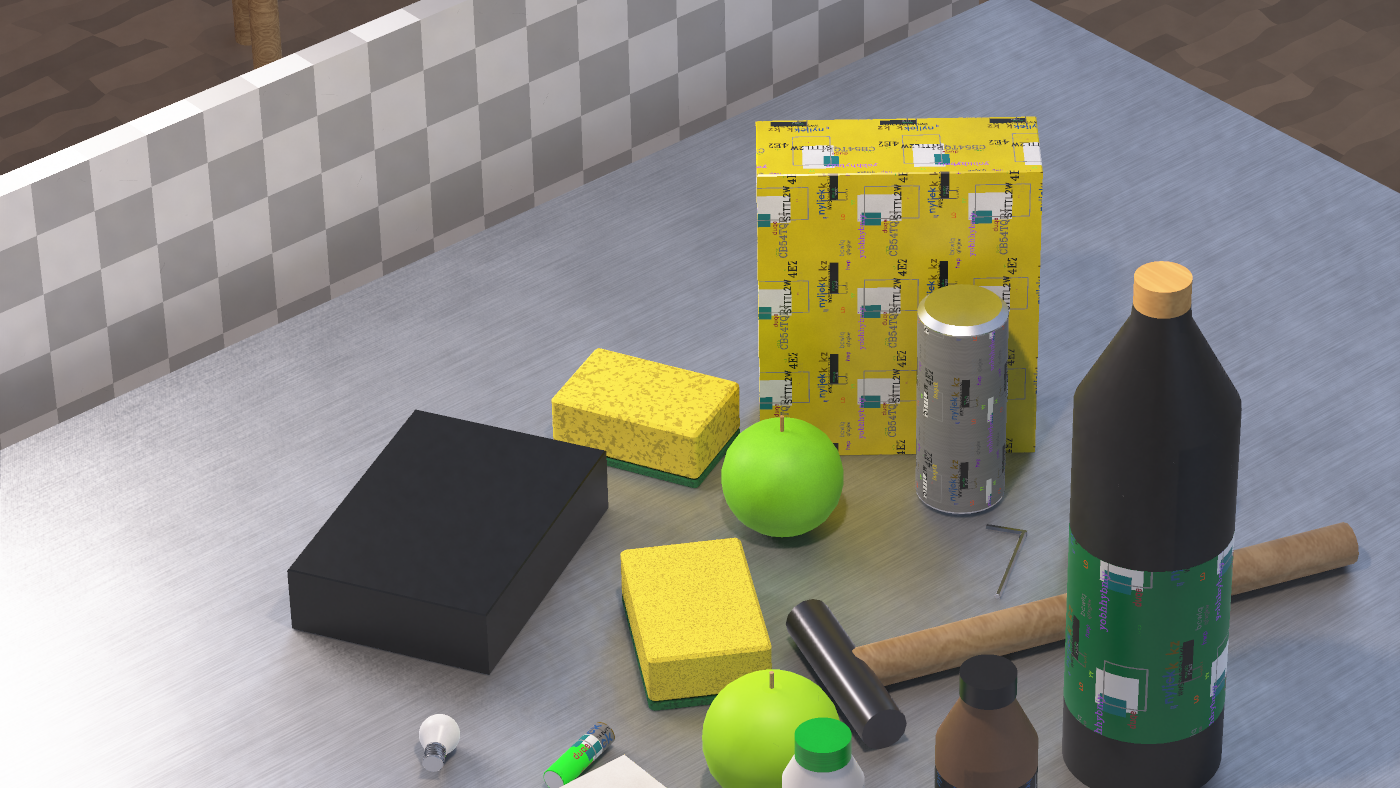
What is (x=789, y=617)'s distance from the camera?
261.5cm

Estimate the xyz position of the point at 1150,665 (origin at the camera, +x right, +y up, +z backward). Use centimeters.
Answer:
(24.0, -14.5, -245.1)

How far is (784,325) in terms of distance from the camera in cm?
272.7

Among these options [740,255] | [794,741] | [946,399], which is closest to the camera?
[794,741]

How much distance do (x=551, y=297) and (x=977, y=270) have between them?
34.3 centimetres

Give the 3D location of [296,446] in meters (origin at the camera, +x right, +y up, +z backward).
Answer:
(-0.245, -0.032, -2.799)

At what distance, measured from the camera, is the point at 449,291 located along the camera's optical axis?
294.0 centimetres

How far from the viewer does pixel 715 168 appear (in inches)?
120.41

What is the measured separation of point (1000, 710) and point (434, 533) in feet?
1.40

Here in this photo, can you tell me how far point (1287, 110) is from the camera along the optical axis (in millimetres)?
4622

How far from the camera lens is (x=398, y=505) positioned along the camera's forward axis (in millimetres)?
2672

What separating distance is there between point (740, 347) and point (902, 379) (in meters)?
0.16

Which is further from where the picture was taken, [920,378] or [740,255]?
[740,255]

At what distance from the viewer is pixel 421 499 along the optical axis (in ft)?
8.78

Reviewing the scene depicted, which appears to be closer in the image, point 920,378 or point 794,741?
point 794,741

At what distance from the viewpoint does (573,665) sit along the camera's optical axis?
2.61 m

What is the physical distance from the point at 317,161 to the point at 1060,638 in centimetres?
62.3

